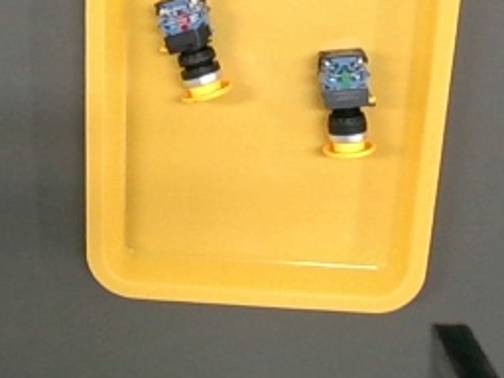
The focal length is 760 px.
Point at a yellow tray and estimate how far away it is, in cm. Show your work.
Position in the image: (217, 199)
Edges: (87, 77), (447, 97)
Span in the image = sqrt((447 - 87)^2 + (97 - 77)^2) = 361 px
Real span: about 26.4 cm
Depth = focal length * real span / span in the image = 760 * 26.4 / 361 = 55.6 cm
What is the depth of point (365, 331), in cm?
63.6
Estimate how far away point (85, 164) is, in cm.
60.9
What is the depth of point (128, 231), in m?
0.62
